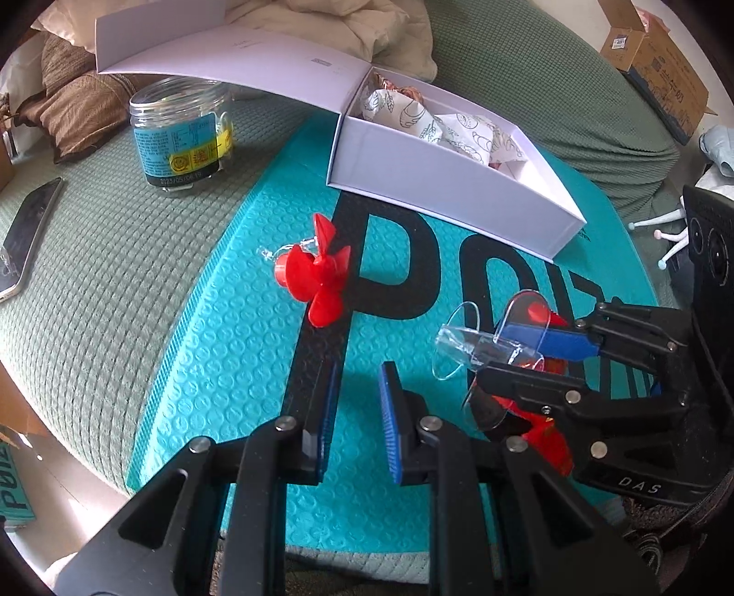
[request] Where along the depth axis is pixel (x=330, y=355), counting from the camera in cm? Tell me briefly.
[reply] About 13.5cm from the camera.
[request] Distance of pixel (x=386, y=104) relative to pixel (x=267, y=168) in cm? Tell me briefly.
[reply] 11.4cm
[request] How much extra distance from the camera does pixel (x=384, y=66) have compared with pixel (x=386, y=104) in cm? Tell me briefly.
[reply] 16.3cm behind.
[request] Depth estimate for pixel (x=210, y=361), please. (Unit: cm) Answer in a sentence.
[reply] The camera is 11.7cm from pixel (x=210, y=361).
